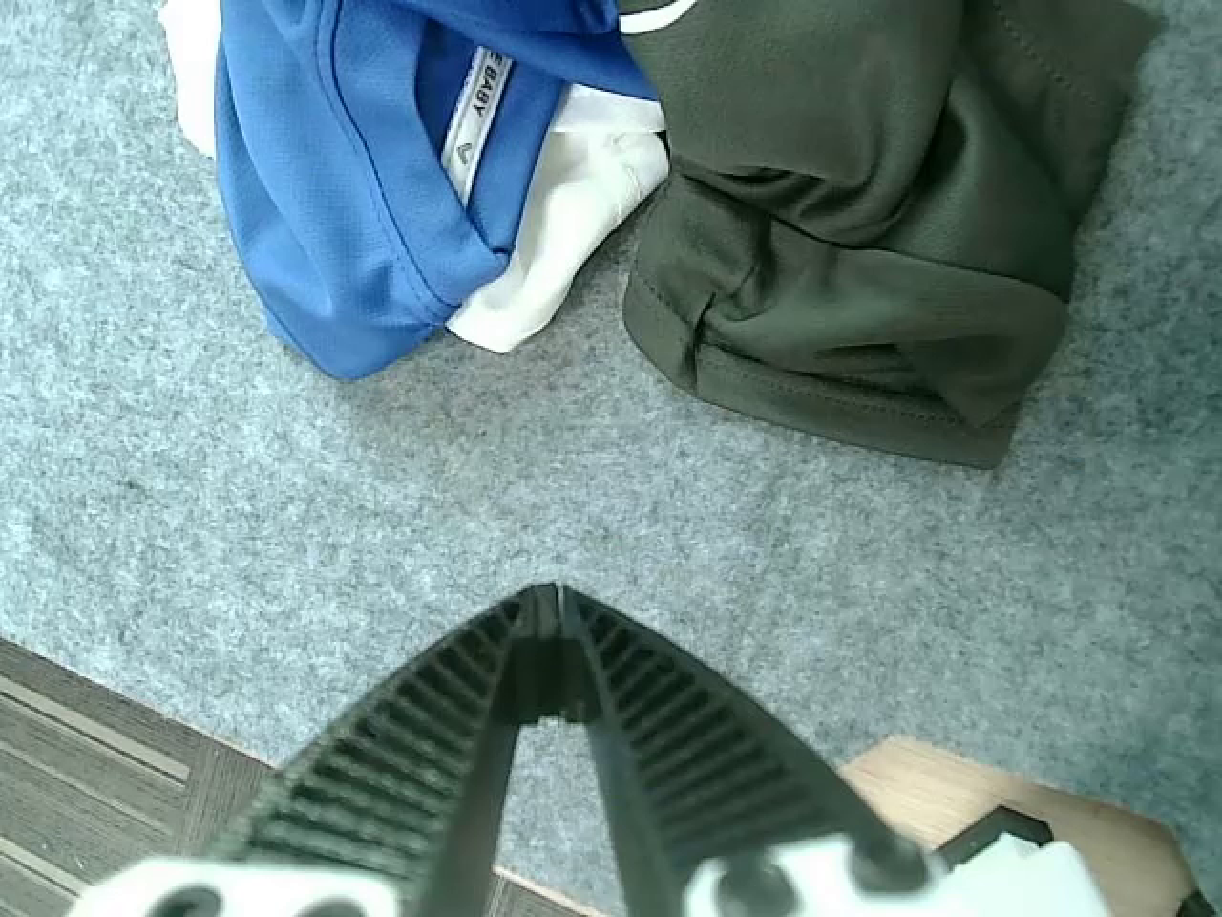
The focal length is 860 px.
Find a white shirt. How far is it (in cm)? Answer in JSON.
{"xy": [556, 213], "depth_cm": 23.4}
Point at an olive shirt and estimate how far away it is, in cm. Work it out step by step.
Location: (860, 213)
Edges: (644, 231), (1072, 234)
Size in the image = √((1072 - 644)² + (234 - 231)²) = 428 px
Actual size ≈ 10.5 cm
Distance from the camera = focal length × actual size / size in the image = 860 × 10.5 / 428 = 21.1 cm
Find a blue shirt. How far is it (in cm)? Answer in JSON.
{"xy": [354, 172], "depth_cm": 22.1}
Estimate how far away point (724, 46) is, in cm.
17.9
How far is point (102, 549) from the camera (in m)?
0.308
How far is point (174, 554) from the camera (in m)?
0.301
